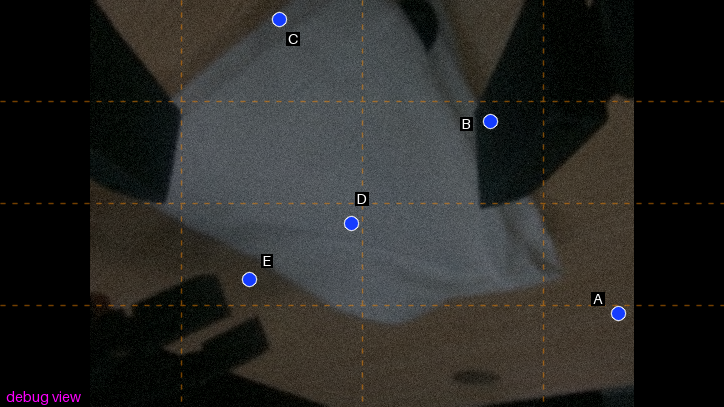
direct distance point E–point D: 15.4 centimetres
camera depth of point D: 21.3 centimetres
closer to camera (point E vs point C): Point C
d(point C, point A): 30.1 centimetres
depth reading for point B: 9.0 centimetres
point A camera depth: 30.8 centimetres
